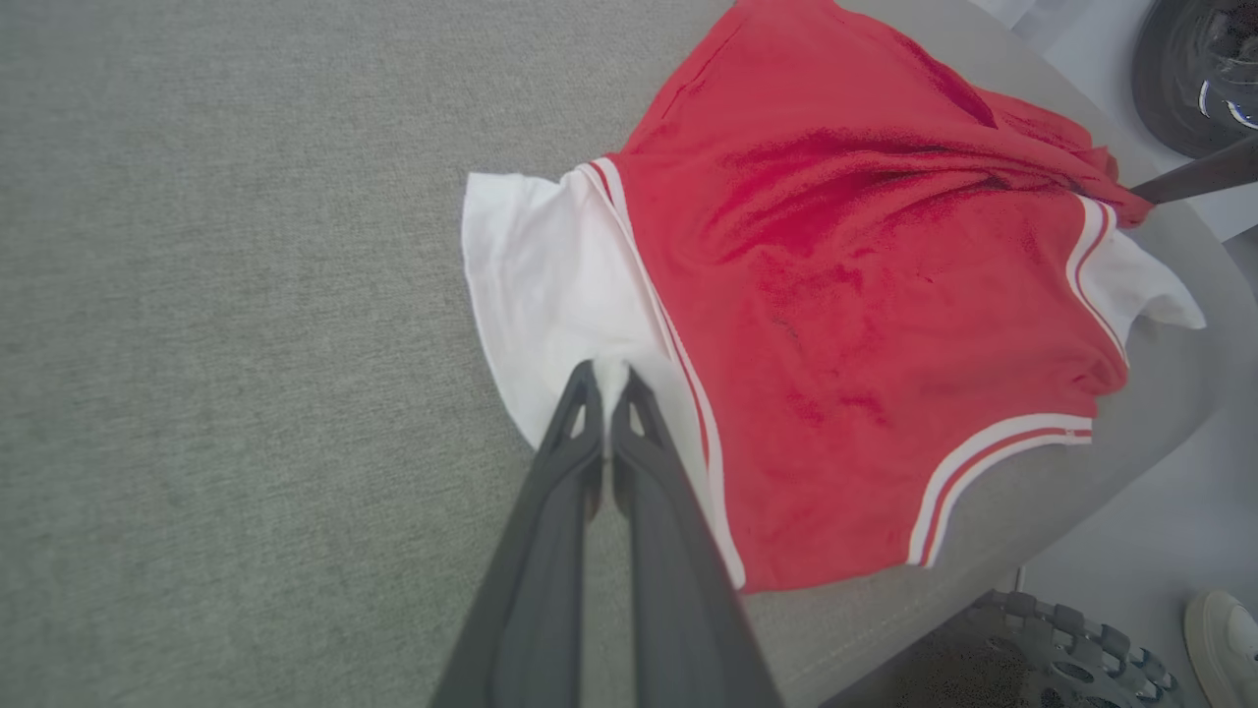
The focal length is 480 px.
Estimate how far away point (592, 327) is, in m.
0.170
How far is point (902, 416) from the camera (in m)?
0.204
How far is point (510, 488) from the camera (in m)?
0.157
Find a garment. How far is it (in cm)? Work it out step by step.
Position in the image: (840, 252)
Endpoints: (660, 92), (965, 486)
Span in the image = sqrt((965 - 660)^2 + (486 - 92)^2) = 498 px
Actual span: about 23.1 cm
Depth = focal length * actual span / span in the image = 480 * 23.1 / 498 = 22.3 cm
